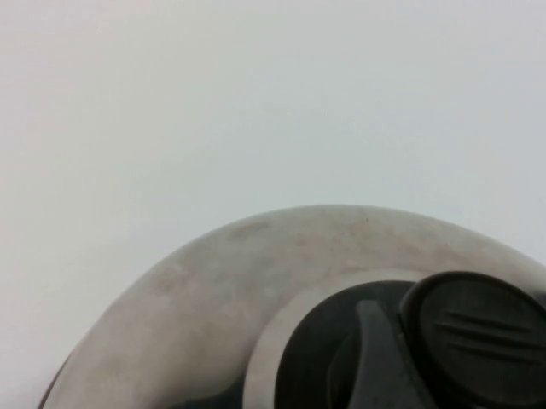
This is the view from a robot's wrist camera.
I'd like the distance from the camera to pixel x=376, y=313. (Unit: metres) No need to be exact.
0.10 metres.
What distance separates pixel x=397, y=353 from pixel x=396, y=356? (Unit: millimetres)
1 millimetre.
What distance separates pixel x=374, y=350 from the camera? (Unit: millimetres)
88 millimetres.
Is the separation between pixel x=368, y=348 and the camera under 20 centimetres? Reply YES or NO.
YES.
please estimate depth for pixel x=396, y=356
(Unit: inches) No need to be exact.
3 inches.
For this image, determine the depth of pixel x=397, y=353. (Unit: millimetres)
87 millimetres.
